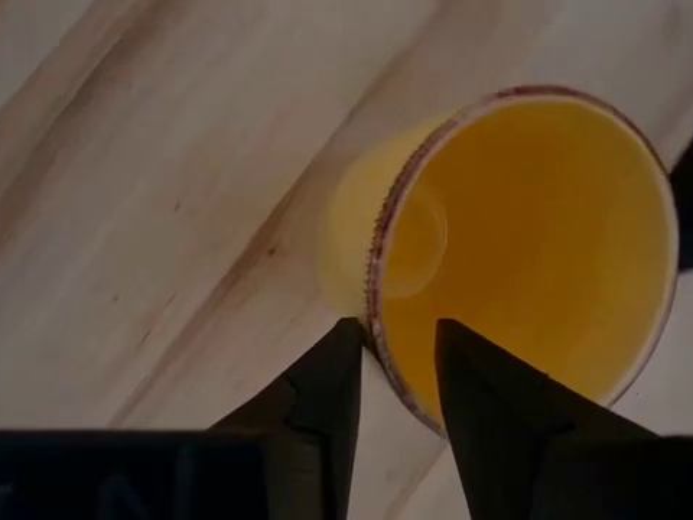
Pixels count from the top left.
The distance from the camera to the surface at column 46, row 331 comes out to 6.6 inches.
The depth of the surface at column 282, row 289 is 7.6 inches.
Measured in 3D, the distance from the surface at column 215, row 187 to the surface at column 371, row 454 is 5.4 inches.
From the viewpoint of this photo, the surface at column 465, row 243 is 6.4 inches away.
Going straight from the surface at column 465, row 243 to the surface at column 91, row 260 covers 5.2 inches.
